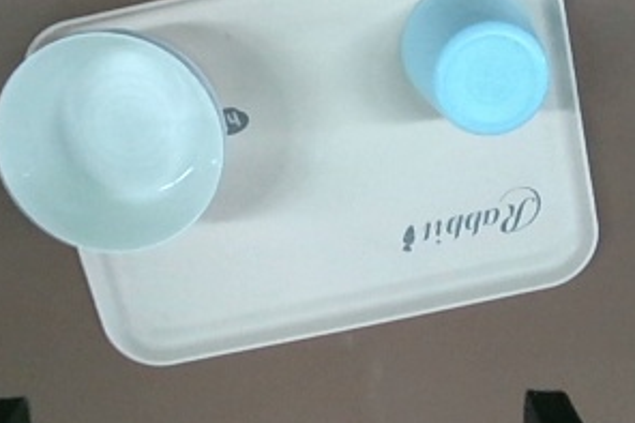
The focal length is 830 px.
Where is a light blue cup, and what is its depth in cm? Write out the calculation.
Position in the image: (473, 54)
Edges: (432, 103), (523, 12)
Apparent size = √((523 - 432)² + (103 - 12)²) = 129 px
Physical size ≈ 6.6 cm
Distance = focal length × physical size / apparent size = 830 × 6.6 / 129 = 42.5 cm
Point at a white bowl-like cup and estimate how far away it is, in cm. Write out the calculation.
Position in the image: (106, 134)
Edges: (108, 31), (108, 250)
Apparent size = 250 - 31 = 219 px
Physical size ≈ 11.9 cm
Distance = focal length × physical size / apparent size = 830 × 11.9 / 219 = 45.1 cm
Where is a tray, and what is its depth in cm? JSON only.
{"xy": [359, 213], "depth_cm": 50.1}
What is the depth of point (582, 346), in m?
0.525
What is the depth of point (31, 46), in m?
0.475
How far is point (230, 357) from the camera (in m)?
0.526
